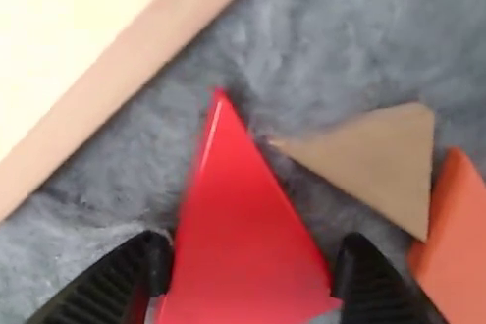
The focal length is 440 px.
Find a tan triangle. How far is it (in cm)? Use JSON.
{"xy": [371, 166], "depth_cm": 10.0}
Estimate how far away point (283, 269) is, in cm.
11.2
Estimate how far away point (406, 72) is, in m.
0.095
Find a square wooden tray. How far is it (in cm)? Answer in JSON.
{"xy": [82, 102], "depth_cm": 9.2}
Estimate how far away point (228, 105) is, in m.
0.095
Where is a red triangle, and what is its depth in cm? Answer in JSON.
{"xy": [234, 260], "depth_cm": 11.1}
